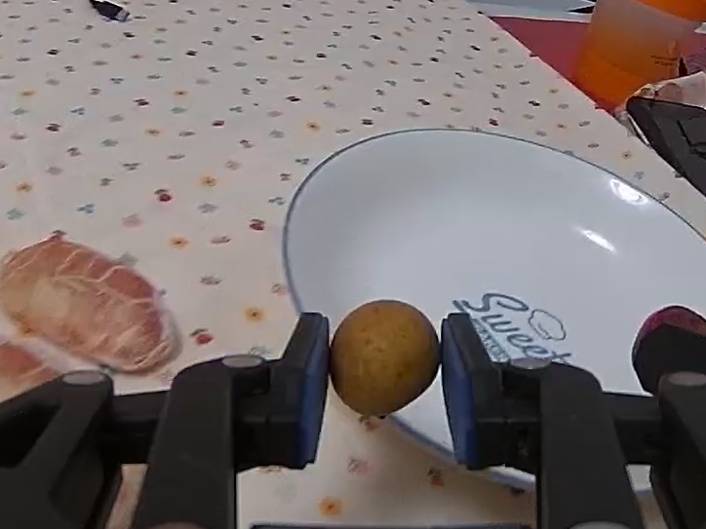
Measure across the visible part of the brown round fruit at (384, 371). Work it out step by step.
True size ~ 2.3 cm
Opposite edges: (384, 300), (384, 414)
Size in the image = 414 - 300 = 114 px
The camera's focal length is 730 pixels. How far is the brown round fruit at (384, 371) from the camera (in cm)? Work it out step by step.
Depth = focal length * true size / size in the image = 730 * 2.3 / 114 = 14.7 cm
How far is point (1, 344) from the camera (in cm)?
20.4
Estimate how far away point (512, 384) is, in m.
0.107
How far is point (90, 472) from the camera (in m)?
0.079
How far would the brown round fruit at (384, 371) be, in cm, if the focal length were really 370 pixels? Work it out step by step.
Depth = focal length * true size / size in the image = 370 * 2.3 / 114 = 7.5 cm
